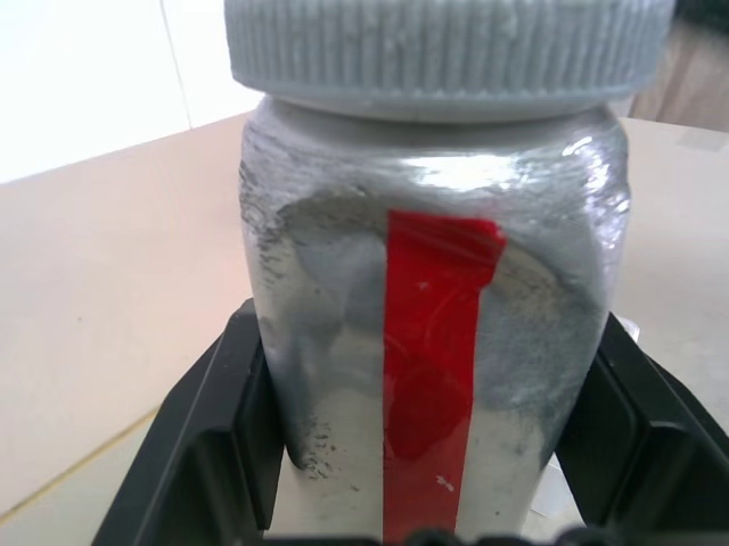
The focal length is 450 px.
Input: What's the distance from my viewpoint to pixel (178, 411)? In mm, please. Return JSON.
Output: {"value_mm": 61}
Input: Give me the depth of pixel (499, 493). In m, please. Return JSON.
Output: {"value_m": 0.070}
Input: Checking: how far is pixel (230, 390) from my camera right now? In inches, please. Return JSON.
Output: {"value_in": 2.5}
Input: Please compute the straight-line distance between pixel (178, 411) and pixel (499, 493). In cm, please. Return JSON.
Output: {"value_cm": 5.0}
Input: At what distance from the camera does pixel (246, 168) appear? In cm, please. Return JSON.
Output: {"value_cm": 6.0}
